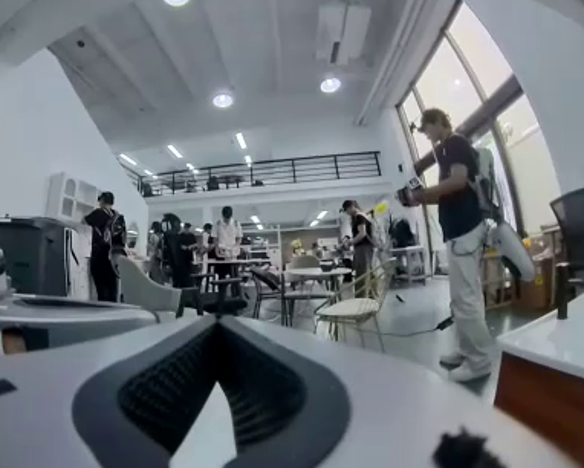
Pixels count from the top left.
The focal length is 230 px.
What's the z-distance of pixel <51, 222> from the camera? ~1.03 m
So how far away from us is pixel <405, 325> in this picture? ~2.35 m
does pixel <306, 109> exceed 10 m in distance from the camera No
Find the depth of pixel <100, 299>. ~2.28 m
please estimate depth for pixel <346, 28> ~3.75 m
What's the as-the-crow-flies distance from pixel <346, 28> to pixel <100, 299>? ~6.45 m
Straight-line distance, pixel <51, 222> to pixel <405, 325>? ~3.26 m
Distance of pixel <384, 103> from the lens? ~5.76 m
